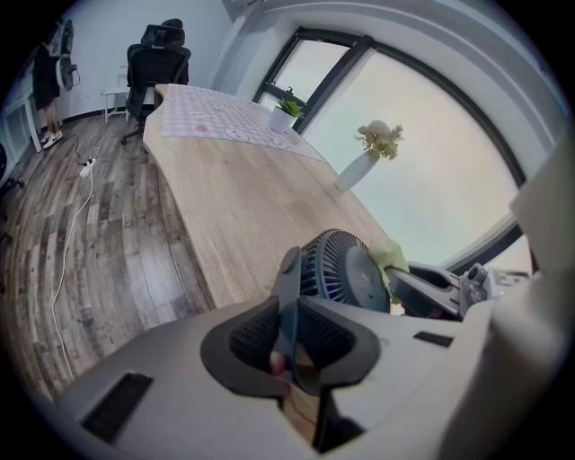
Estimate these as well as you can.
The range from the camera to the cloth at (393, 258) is 14.7 cm.
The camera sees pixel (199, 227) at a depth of 16.2 cm.
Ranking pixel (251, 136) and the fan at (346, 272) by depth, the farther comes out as pixel (251, 136).
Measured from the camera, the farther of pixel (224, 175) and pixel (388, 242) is pixel (224, 175).
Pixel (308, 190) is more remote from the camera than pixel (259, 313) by 29.2 cm.
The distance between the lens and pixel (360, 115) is 80.1 cm.
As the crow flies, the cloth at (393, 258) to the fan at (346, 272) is 7.8 cm.
